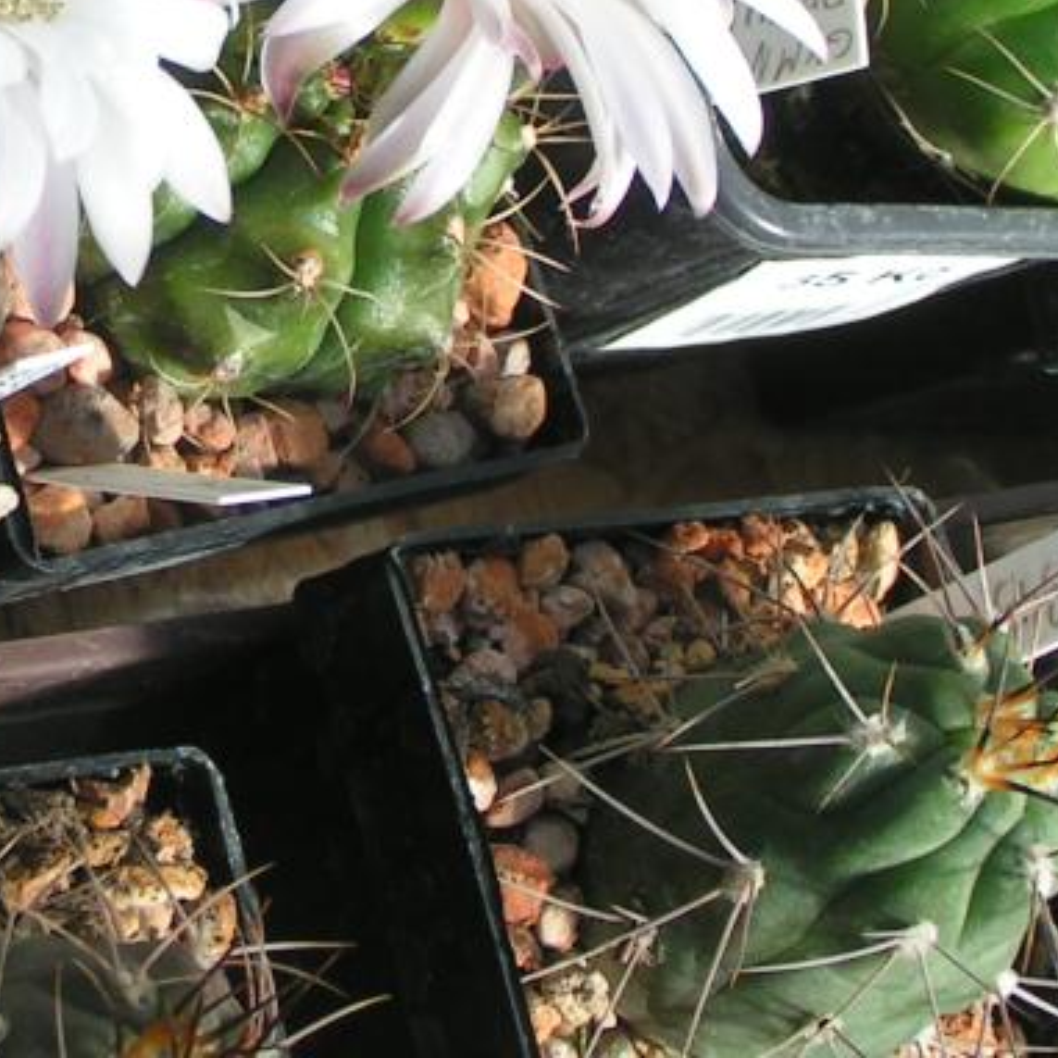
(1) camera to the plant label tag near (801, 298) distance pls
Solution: 40.5 centimetres.
